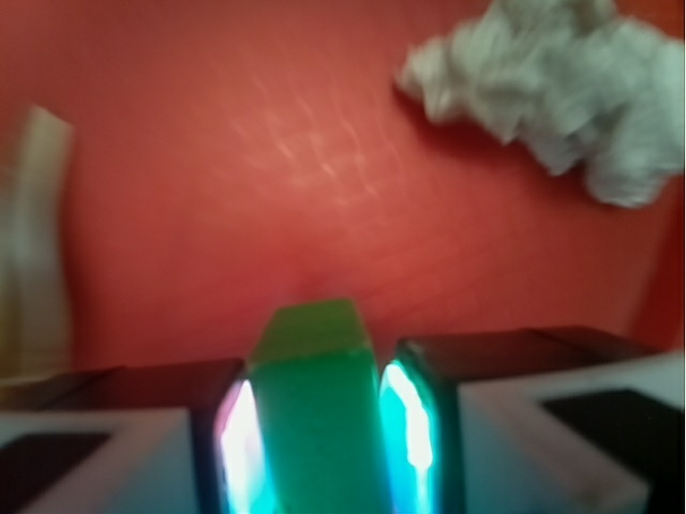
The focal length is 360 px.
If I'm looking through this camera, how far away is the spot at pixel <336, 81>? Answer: Approx. 10 cm
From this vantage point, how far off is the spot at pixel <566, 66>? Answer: Approx. 9 cm
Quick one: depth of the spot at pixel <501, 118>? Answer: Approx. 9 cm
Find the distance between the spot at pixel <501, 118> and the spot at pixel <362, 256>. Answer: Approx. 5 cm
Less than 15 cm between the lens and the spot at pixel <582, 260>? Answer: Yep
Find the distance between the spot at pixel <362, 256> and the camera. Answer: Approx. 10 cm
